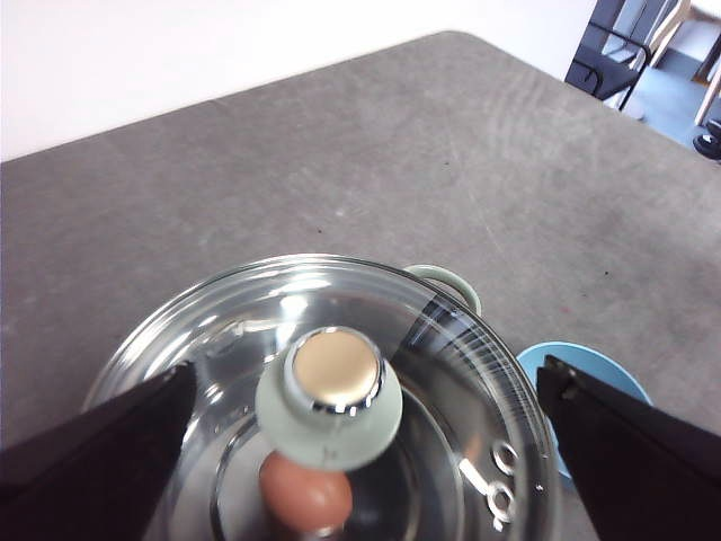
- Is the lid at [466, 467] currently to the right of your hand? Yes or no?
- Yes
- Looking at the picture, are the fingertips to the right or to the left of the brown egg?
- Right
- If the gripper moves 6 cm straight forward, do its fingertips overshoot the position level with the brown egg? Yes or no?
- No
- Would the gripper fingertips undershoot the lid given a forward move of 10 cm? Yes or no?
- Yes
